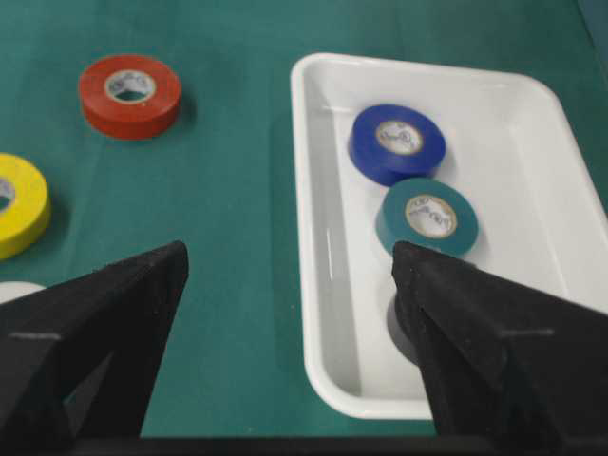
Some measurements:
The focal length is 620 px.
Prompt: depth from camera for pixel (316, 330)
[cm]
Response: 34.3 cm

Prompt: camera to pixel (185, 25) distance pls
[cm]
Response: 53.4 cm

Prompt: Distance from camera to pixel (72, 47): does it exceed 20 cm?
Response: yep

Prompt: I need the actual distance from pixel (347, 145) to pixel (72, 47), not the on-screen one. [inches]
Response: 9.2 in

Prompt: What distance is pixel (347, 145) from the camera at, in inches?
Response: 19.0 in

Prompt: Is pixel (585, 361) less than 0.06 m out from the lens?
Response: nope

